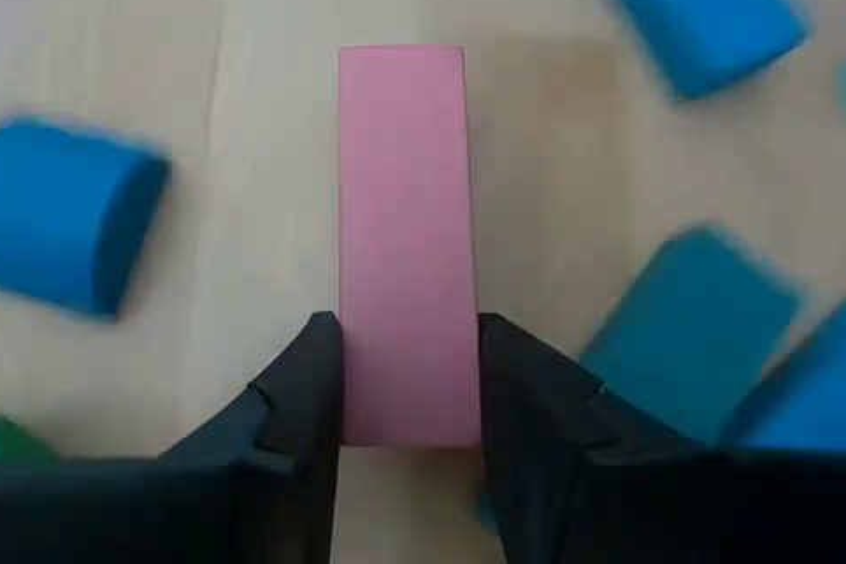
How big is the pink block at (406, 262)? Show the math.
Physical span ~ 7.2 cm
Endpoints: (401, 48), (412, 447)
Apparent span = sqrt((412 - 401)**2 + (447 - 48)**2) = 399 px
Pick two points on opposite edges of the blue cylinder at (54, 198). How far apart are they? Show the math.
Physical span ~ 3.4 cm
Endpoints: (22, 295), (78, 128)
Apparent span = sqrt((78 - 22)**2 + (295 - 128)**2) = 176 px
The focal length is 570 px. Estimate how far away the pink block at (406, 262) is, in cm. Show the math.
Distance from the camera = focal length * physical span / apparent span = 570 * 7.2 / 399 = 10.3 cm
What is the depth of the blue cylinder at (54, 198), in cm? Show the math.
Distance from the camera = focal length * physical span / apparent span = 570 * 3.4 / 176 = 11.0 cm
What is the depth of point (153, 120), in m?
0.129
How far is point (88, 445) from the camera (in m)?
0.114
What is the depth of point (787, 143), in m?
0.130
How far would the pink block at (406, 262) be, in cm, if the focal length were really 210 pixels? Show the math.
Distance from the camera = focal length * physical span / apparent span = 210 * 7.2 / 399 = 3.8 cm
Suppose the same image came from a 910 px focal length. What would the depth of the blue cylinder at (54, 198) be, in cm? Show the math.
Distance from the camera = focal length * physical span / apparent span = 910 * 3.4 / 176 = 17.6 cm
